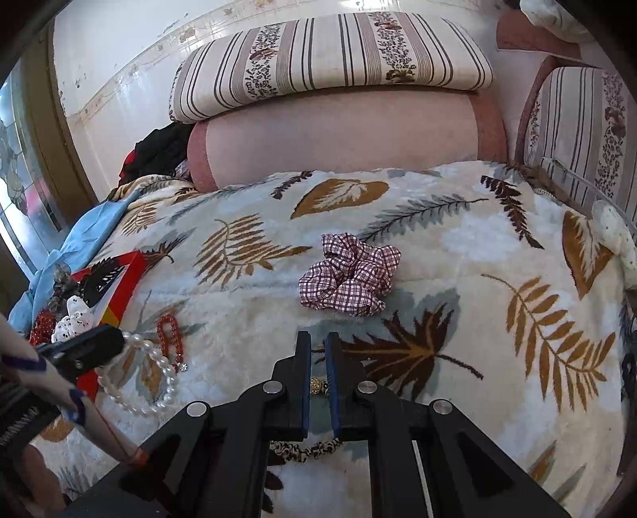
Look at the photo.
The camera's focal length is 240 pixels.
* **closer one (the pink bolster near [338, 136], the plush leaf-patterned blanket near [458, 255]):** The plush leaf-patterned blanket
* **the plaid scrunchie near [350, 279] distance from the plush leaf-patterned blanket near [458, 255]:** 0.13 m
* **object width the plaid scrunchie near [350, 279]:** 0.07 m
